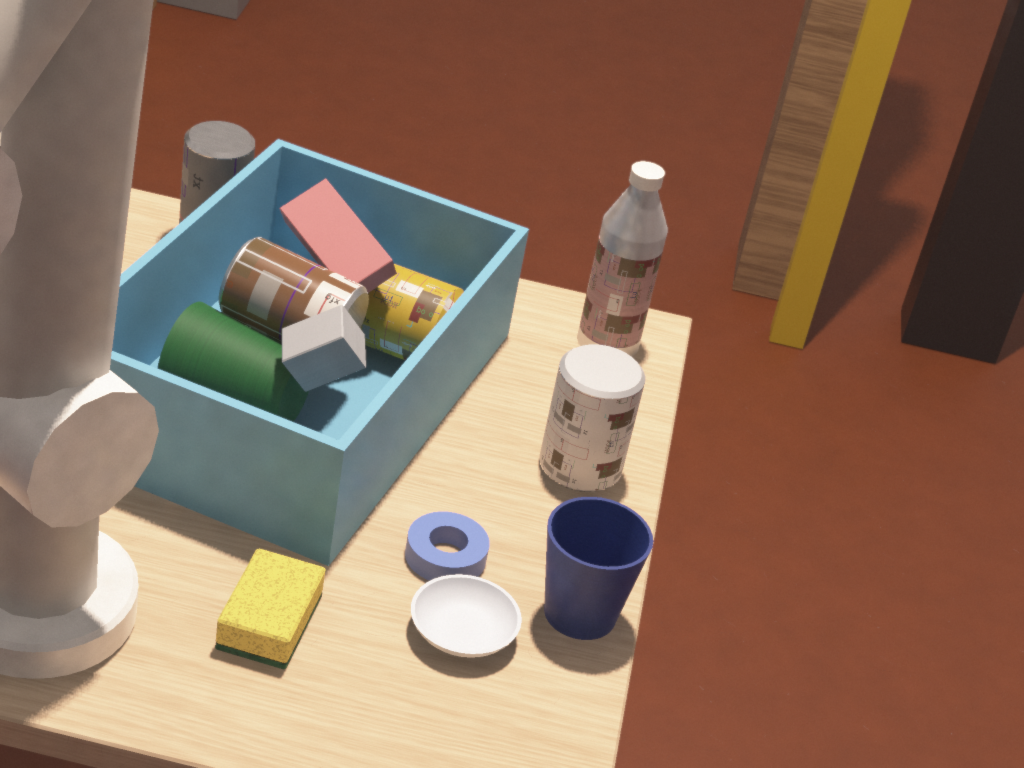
Input: What's the depth of the bowl at (465, 615) in this frame?
[a] 2.89 m [b] 1.47 m
Output: [b] 1.47 m
Input: From where this photo was taken, how far away is the sponge at (270, 609)?
[a] 0.80 m [b] 1.40 m
Output: [b] 1.40 m
Input: Which is further off, point (565, 87) or point (372, 419)?
[a] point (372, 419) [b] point (565, 87)
Output: [b] point (565, 87)
Input: How far does the can at (284, 289) lie from the point of view of this shot?
[a] 0.67 m [b] 0.44 m [c] 1.03 m [d] 1.57 m
Output: [d] 1.57 m
Input: Work out how far point (431, 547) is from the camera's viewpoint.
[a] 0.90 m [b] 1.50 m
Output: [b] 1.50 m
Input: How far do you reckon point (565, 87) is from the bowl at (465, 615)?
[a] 4.65 m [b] 1.38 m [c] 2.53 m
Output: [c] 2.53 m
Input: Which one is more distant from the lens: point (11, 133) or point (305, 266)?
[a] point (11, 133) [b] point (305, 266)
Output: [b] point (305, 266)
Input: Along the viewing direction, how far away is point (264, 366)?
[a] 0.84 m [b] 0.45 m [c] 2.89 m [d] 1.56 m
Output: [d] 1.56 m
